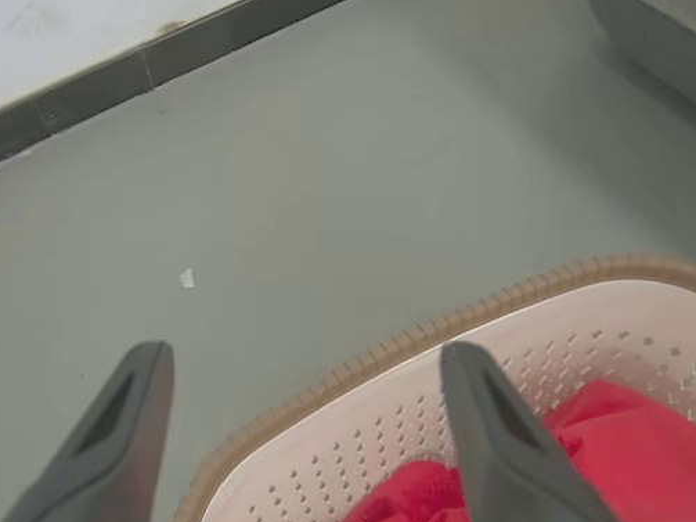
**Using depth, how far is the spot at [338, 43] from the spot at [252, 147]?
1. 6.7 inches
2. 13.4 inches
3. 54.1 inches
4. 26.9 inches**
1

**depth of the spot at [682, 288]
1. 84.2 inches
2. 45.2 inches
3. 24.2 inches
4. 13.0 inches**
4

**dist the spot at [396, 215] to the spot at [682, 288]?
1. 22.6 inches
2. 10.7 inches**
2

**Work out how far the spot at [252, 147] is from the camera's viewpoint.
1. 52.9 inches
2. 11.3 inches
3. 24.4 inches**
3

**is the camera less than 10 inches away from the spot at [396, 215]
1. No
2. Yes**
1

